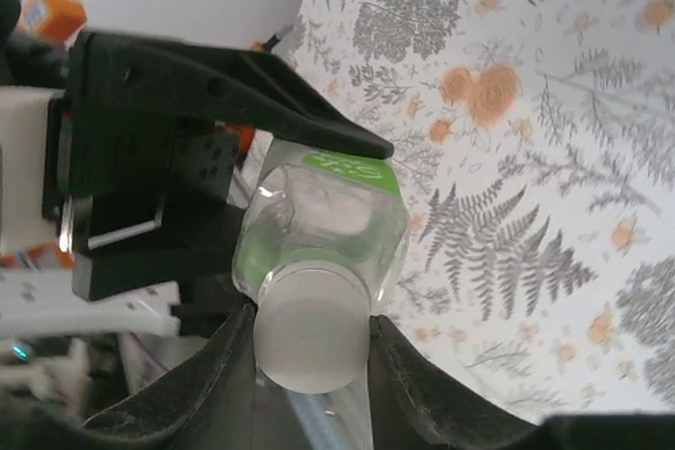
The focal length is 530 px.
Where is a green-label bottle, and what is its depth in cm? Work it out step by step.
Location: (332, 210)
Edges: (236, 250), (390, 289)
Size in the image = √((390 − 236)² + (289 − 250)²) = 159 px
Actual size ≈ 5.6 cm
Depth = focal length × actual size / size in the image = 530 × 5.6 / 159 = 18.7 cm
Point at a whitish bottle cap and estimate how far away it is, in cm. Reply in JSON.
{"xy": [308, 319], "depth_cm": 13.6}
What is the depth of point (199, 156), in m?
0.249
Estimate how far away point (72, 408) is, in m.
1.363
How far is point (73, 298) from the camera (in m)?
0.477
